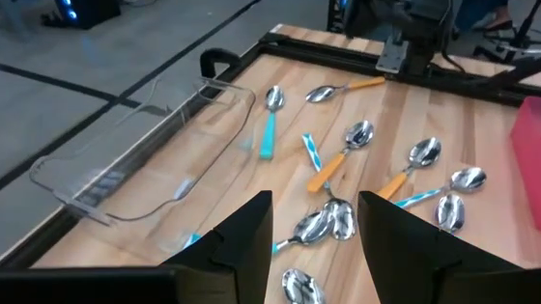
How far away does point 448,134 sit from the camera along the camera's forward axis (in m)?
0.543

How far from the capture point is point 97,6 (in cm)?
296.1

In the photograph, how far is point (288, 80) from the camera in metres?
0.685

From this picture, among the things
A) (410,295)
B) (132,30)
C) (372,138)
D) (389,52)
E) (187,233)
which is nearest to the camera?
(410,295)

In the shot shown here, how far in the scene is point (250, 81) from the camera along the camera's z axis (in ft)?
2.239

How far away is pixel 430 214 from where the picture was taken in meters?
0.419

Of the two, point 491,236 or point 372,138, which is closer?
point 491,236

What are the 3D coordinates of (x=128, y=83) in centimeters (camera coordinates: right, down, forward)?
(-101.7, -49.4, 230.0)

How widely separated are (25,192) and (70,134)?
0.432 meters

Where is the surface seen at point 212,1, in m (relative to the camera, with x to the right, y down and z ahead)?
(-0.644, -1.670, 3.483)

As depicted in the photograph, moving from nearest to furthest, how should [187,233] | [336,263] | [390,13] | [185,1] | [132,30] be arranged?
[336,263] → [187,233] → [390,13] → [132,30] → [185,1]

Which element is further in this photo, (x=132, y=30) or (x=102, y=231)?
(x=132, y=30)

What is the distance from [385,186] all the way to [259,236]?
0.412m

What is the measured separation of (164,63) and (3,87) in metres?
1.111

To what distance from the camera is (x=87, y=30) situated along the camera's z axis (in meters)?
2.982

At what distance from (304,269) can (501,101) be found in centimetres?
54.5

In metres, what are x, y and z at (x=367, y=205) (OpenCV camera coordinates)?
(0.029, 0.016, 0.093)

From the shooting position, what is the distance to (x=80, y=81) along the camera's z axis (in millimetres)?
2340

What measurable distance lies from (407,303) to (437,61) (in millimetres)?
790

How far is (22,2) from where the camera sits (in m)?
2.796

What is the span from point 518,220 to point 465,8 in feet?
6.997

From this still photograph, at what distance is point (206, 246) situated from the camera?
6.8 cm

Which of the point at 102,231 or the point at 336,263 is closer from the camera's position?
the point at 336,263
